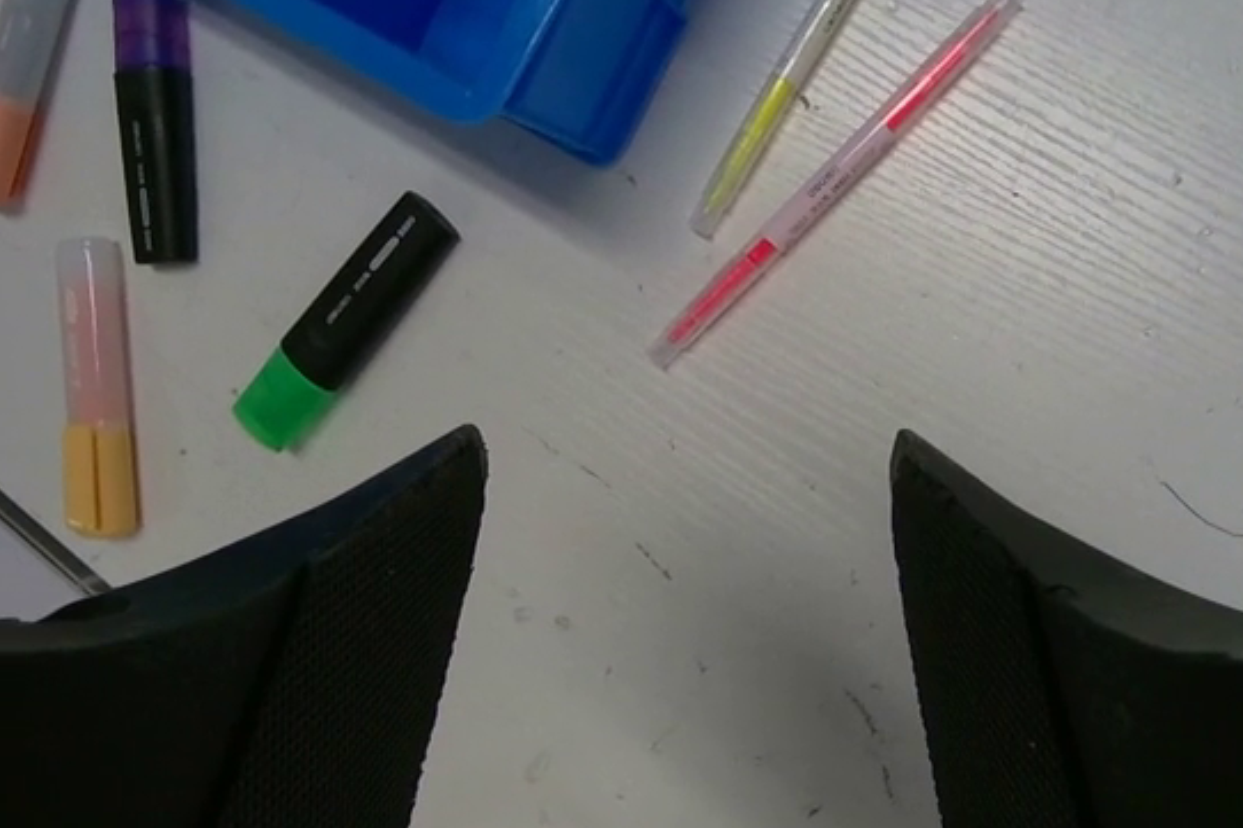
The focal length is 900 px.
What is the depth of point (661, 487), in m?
0.29
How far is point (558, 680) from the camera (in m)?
0.30
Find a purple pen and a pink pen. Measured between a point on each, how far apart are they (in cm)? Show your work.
Purple pen: pixel (154, 60), depth: about 33.4 cm
Pink pen: pixel (989, 19), depth: about 25.9 cm
Difference across the image: about 29.1 cm
Depth difference = 33.4 - 25.9 = 7.5 cm
Straight-line distance = sqrt(difference across the image^2 + depth difference^2) = sqrt(29.1^2 + 7.5^2) = 30.1 cm
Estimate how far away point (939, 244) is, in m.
0.27
